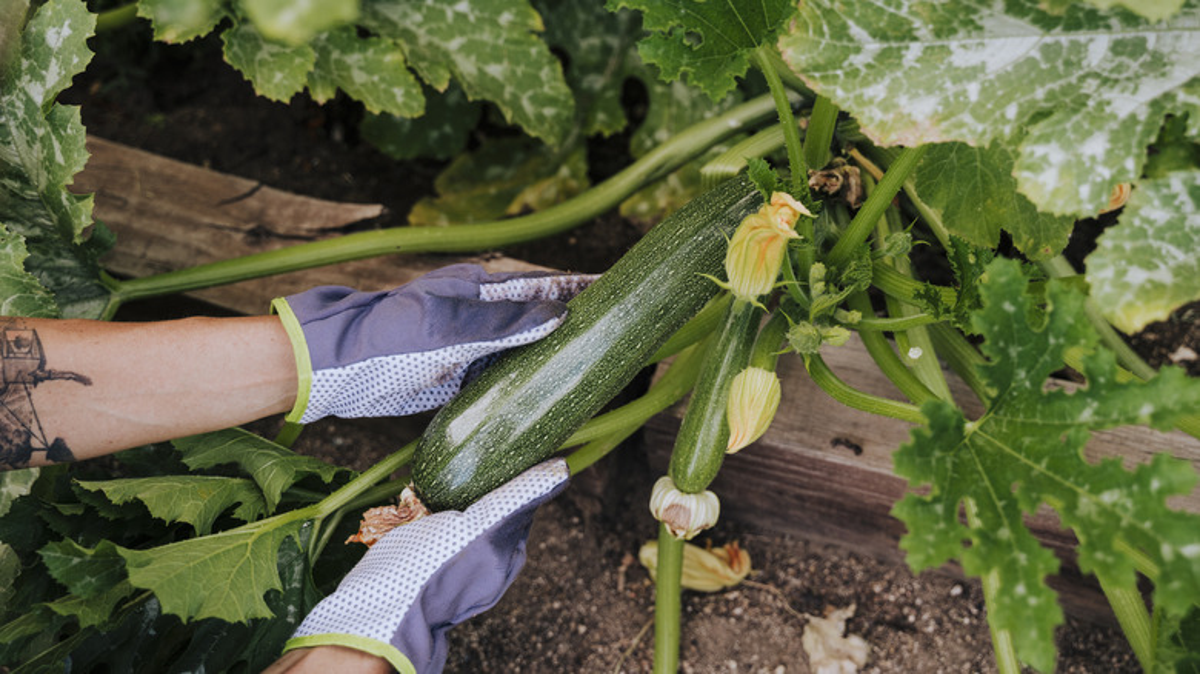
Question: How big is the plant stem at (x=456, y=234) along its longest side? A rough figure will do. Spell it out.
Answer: Five hundred twenty-five millimetres.

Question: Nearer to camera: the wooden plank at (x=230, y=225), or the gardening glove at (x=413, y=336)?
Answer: The gardening glove.

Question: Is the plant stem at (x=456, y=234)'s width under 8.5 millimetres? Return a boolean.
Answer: False

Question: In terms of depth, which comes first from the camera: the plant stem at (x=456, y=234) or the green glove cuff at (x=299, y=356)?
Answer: The green glove cuff.

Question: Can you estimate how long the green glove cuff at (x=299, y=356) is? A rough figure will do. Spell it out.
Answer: Seventy-eight millimetres.

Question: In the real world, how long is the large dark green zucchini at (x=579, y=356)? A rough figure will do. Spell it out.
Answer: Two hundred ninety-two millimetres.

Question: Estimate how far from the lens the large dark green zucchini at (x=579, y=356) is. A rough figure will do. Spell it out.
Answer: Seven hundred fifty millimetres.

